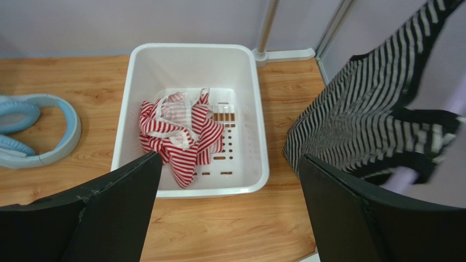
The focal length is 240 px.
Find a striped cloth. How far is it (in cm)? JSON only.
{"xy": [180, 134], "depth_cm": 47.9}
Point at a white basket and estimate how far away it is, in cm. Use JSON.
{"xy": [172, 67], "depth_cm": 59.5}
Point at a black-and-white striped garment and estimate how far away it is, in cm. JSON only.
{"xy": [384, 133], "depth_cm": 21.4}
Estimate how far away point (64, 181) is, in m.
0.55
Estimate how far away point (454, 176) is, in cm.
41.0
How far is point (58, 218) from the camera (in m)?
0.06
